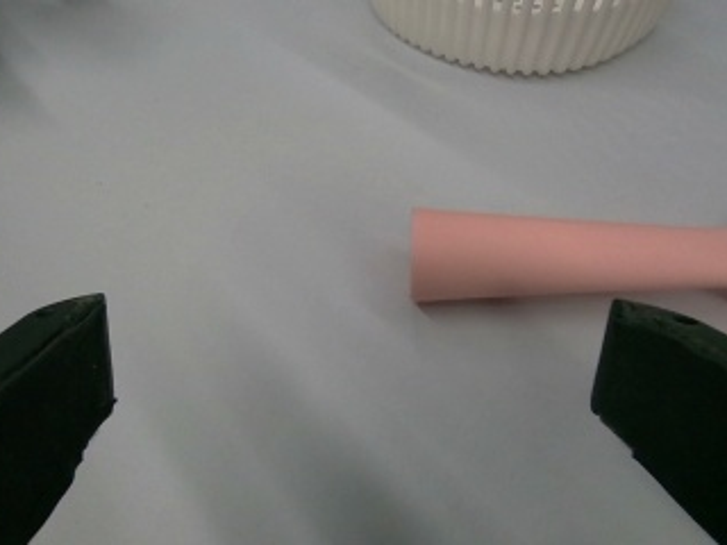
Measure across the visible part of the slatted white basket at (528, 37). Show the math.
Real size ≈ 10.7 cm
Edge pixels: (400, 37), (641, 37)
Size in the image = 641 − 400 = 241 px
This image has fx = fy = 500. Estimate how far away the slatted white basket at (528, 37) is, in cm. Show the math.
Depth = focal length × real size ÷ size in the image = 500 × 10.7 ÷ 241 = 22.2 cm
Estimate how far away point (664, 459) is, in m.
0.076
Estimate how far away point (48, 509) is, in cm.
7.0
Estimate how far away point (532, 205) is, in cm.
18.7
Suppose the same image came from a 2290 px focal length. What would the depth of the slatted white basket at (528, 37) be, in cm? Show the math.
Depth = focal length × real size ÷ size in the image = 2290 × 10.7 ÷ 241 = 101.7 cm
